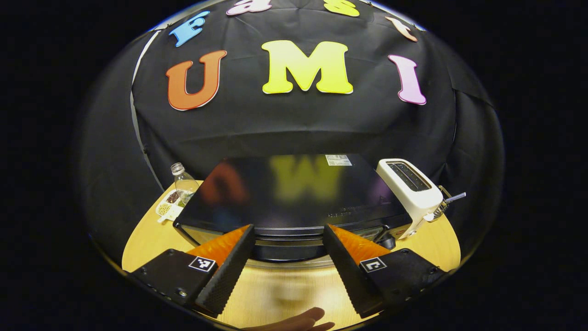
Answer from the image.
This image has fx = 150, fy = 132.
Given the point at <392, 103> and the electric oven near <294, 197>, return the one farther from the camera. It would be the point at <392, 103>.
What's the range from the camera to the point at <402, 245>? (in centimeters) Close to 23.3 centimeters.
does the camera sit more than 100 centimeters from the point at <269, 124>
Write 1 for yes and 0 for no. 0
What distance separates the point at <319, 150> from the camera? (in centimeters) That's 53.3 centimeters.
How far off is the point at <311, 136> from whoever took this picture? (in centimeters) Maybe 51.0 centimeters.
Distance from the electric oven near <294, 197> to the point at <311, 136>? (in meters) Looks like 0.379 meters.
